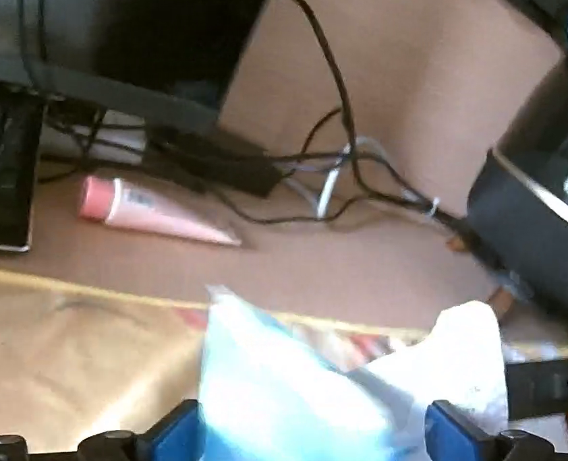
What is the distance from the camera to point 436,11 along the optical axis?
1.567 feet

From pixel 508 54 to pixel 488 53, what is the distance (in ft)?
0.10

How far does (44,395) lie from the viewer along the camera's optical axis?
0.20 m

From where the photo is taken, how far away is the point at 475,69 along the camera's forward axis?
52.8 centimetres

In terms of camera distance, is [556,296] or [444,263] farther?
[444,263]

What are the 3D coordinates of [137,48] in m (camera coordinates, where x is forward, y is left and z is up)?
(0.279, 0.088, 0.109)

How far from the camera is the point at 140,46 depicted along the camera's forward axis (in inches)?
10.99

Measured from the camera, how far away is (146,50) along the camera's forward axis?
0.28 m

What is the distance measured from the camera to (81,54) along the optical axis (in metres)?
0.27

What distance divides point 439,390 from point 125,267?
223 mm

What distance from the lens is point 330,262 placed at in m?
0.44

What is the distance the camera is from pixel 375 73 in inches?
19.85

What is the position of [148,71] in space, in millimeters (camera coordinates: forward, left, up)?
(288, 82, 97)

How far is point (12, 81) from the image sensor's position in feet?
0.86

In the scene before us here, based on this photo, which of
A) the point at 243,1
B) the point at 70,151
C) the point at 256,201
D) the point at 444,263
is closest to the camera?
the point at 243,1

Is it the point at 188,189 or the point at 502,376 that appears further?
the point at 188,189

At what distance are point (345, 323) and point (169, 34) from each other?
23.2cm

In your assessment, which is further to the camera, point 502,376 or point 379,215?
point 379,215

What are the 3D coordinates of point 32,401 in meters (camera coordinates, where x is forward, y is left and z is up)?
(0.198, 0.115, -0.074)

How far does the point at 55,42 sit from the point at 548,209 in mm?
394

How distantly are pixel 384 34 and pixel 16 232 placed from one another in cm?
38.9

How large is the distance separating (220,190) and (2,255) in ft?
0.74

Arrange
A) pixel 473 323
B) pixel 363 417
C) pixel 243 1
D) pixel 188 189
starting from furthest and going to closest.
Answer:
pixel 188 189
pixel 243 1
pixel 473 323
pixel 363 417
